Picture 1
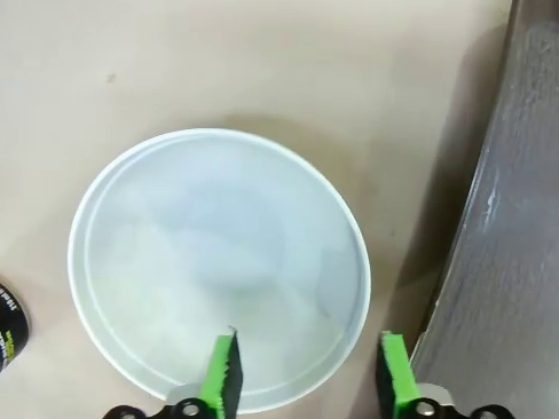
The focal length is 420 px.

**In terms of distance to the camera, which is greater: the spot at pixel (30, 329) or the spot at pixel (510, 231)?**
The spot at pixel (30, 329).

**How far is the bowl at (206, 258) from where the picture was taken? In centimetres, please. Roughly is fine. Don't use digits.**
Nineteen centimetres.

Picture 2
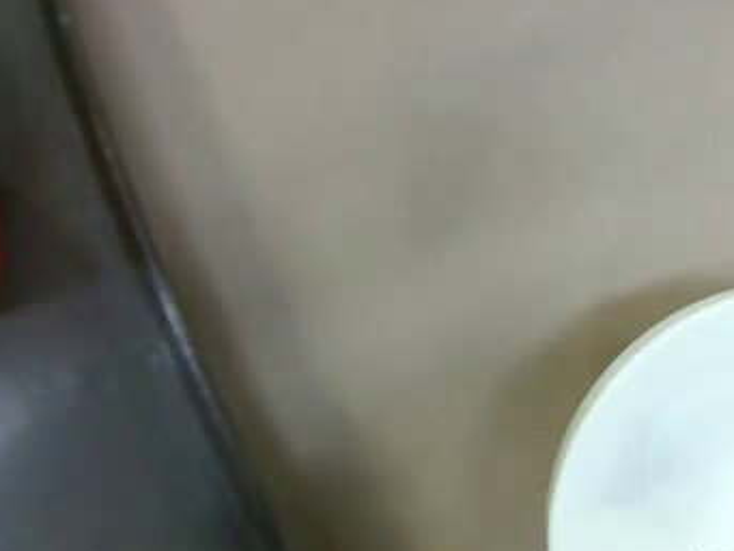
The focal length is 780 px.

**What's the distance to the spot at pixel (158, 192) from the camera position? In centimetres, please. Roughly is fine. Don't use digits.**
Twenty centimetres.

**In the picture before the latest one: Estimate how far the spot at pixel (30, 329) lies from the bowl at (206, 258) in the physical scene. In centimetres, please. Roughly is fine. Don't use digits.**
Thirteen centimetres.

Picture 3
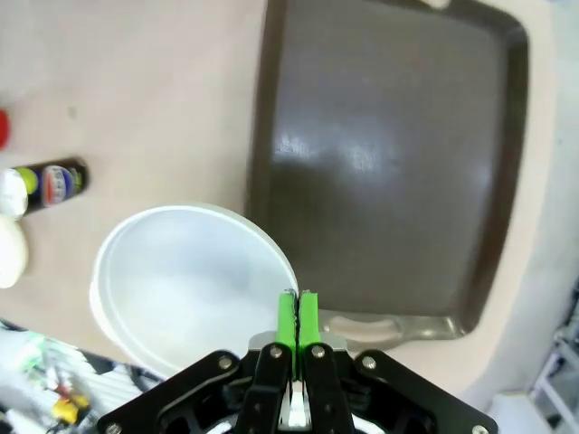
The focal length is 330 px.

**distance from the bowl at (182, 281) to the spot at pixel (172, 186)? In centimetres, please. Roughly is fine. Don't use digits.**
Nineteen centimetres.

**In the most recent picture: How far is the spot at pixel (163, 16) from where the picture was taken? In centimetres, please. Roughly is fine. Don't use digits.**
Twenty-nine centimetres.

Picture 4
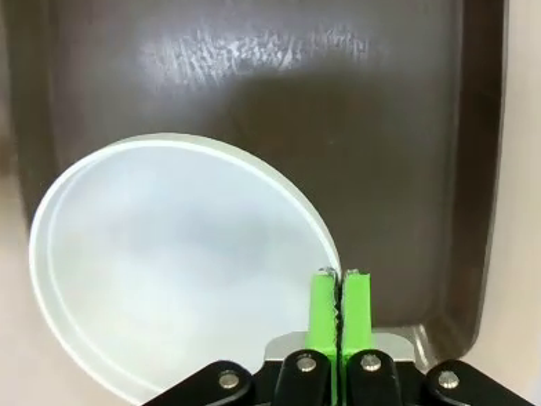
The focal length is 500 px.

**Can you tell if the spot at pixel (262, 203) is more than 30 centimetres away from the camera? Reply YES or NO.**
NO.

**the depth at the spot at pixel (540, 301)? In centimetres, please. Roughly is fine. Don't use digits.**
Thirty-one centimetres.

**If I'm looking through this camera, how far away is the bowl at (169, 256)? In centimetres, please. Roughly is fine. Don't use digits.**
Twenty centimetres.

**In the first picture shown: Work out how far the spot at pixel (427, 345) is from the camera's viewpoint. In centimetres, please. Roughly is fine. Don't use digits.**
Nineteen centimetres.

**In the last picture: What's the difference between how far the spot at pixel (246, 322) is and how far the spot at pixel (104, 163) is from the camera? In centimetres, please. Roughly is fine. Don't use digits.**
Three centimetres.

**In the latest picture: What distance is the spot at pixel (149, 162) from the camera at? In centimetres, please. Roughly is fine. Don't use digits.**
Seventeen centimetres.

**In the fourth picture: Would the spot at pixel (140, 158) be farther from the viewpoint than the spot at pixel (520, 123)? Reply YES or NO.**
NO.

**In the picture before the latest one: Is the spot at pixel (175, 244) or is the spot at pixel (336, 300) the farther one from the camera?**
The spot at pixel (336, 300).

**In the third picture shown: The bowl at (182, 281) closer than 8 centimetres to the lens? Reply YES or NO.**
NO.

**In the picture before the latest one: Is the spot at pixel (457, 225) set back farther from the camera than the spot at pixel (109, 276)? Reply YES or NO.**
YES.

